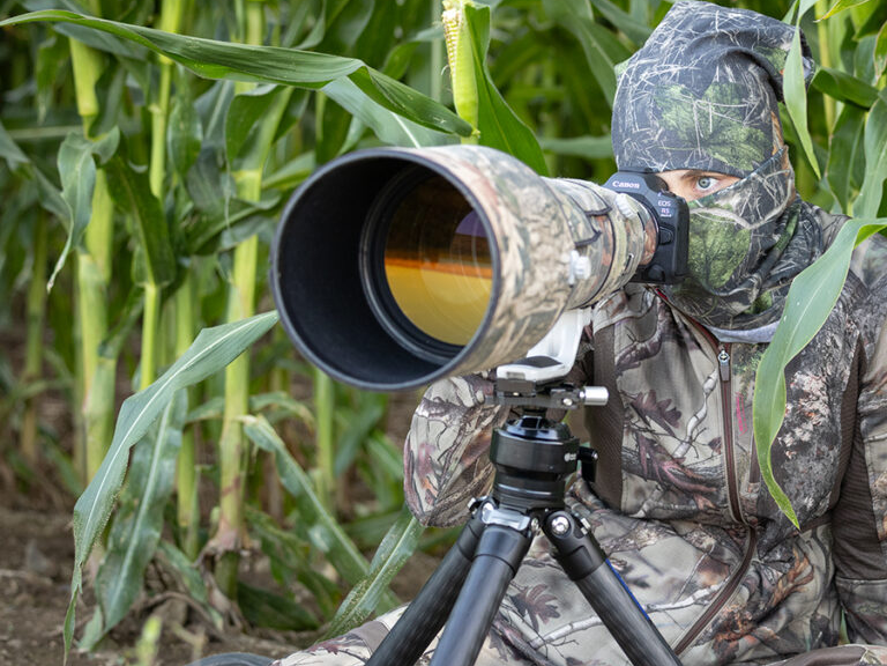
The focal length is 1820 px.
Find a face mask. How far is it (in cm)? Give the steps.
Position in the image: (739, 249)
Edge pixels: (708, 324), (782, 147)
Size in pixels = √((782 - 708)² + (324 - 147)²) = 192 px
Physical size ≈ 18.4 cm
Depth = focal length · physical size / size in pixels = 1820 · 18.4 / 192 = 174.4 cm
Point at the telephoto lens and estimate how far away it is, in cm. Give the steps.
Position in the image: (445, 259)
Edge pixels: (271, 283), (661, 230)
Size in pixels = √((661 - 271)² + (283 - 230)²) = 394 px
Physical size ≈ 31.3 cm
Depth = focal length · physical size / size in pixels = 1820 · 31.3 / 394 = 144.6 cm
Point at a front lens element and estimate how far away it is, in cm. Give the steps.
Position in the image: (439, 261)
Edge pixels: (425, 179), (453, 345)
Size in pixels = √((453 - 425)² + (345 - 179)²) = 168 px
Physical size ≈ 13.5 cm
Depth = focal length · physical size / size in pixels = 1820 · 13.5 / 168 = 146.2 cm
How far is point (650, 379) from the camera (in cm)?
182.5
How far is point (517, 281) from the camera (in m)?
1.340
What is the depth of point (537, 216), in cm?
137.5
